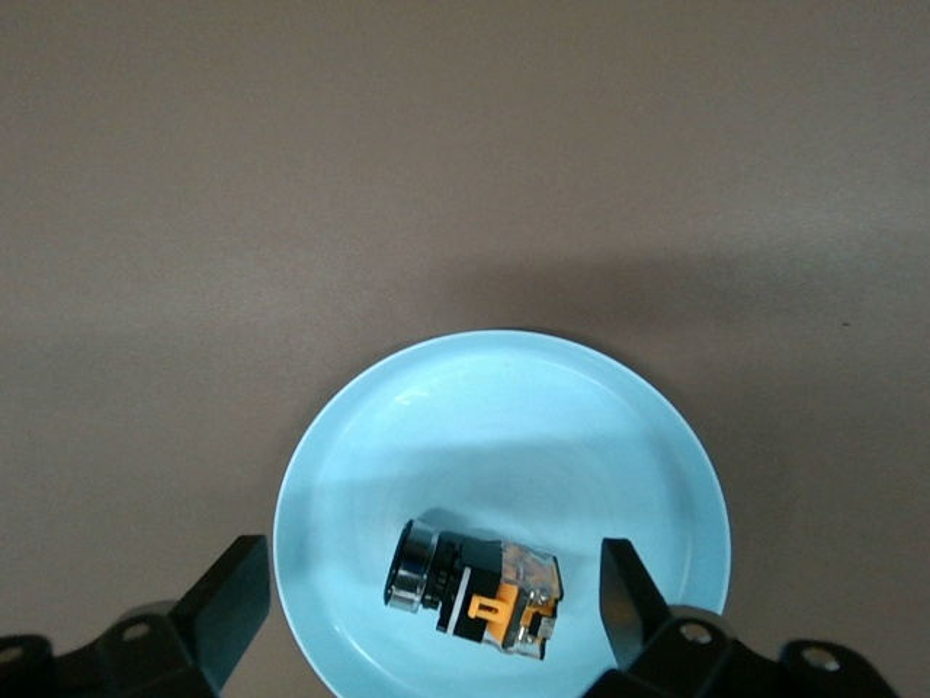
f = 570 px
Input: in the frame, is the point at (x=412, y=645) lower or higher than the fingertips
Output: lower
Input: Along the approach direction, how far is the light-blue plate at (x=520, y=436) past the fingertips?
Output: 0.075 m
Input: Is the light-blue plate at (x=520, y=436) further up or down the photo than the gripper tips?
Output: up
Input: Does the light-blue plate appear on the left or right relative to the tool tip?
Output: right
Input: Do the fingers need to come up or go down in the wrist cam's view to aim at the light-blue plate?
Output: up
